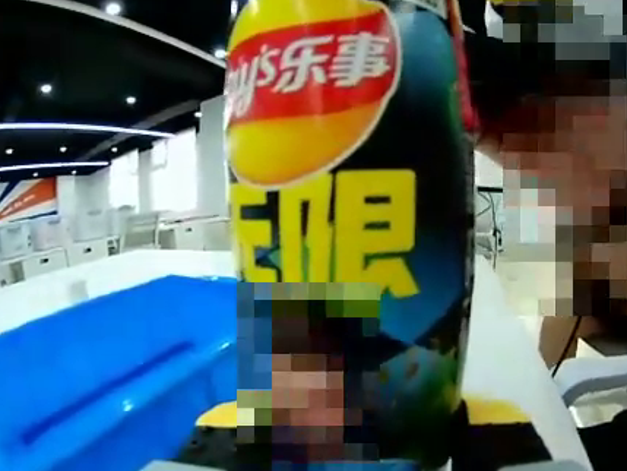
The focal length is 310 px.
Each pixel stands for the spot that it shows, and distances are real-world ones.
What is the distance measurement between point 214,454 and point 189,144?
18.424ft

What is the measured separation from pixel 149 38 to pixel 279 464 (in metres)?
3.97

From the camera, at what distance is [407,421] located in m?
0.06

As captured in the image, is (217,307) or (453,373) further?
(217,307)

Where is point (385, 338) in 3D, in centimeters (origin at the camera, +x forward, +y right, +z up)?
(5.6, 1.4, -2.0)

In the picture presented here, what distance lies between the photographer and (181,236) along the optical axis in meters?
2.90

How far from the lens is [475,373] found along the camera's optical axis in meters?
0.20

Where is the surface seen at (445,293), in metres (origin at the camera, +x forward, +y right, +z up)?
(0.056, 0.026, -0.011)

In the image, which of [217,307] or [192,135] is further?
[192,135]

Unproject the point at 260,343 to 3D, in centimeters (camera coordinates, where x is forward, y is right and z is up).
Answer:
(6.3, -1.2, -2.3)

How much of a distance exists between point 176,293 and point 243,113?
0.27 metres

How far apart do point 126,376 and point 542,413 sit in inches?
12.68

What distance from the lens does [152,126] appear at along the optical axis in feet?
16.47

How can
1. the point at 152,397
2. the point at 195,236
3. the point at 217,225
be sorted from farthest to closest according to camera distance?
the point at 217,225 → the point at 195,236 → the point at 152,397

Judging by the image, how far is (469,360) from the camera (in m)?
0.22

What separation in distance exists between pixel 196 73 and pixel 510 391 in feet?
15.50

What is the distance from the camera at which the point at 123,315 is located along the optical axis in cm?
22.5

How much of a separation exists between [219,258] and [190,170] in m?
4.76

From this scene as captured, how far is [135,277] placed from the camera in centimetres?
62.0

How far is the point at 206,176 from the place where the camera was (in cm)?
447.2

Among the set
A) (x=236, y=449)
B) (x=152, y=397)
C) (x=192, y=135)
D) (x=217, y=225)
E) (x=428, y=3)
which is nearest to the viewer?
(x=428, y=3)

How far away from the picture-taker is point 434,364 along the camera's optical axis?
58 mm

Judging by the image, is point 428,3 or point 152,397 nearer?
point 428,3
